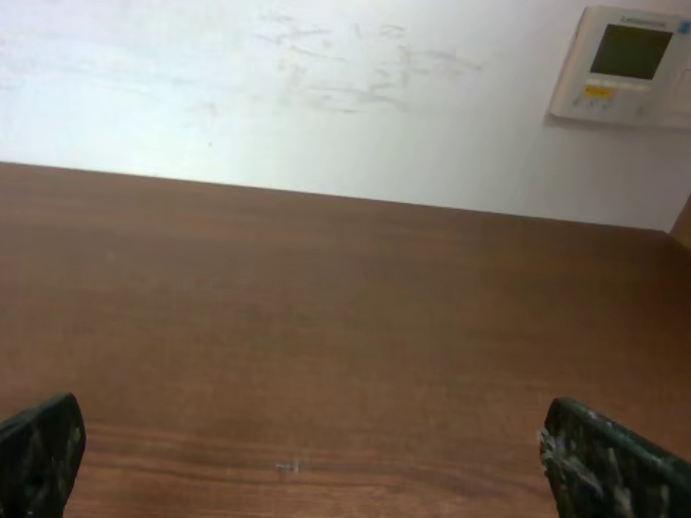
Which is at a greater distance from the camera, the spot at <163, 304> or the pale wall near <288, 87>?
pale wall near <288, 87>

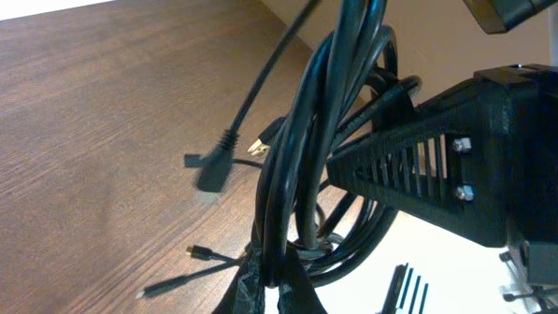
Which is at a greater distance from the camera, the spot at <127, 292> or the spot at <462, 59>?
spot at <462, 59>

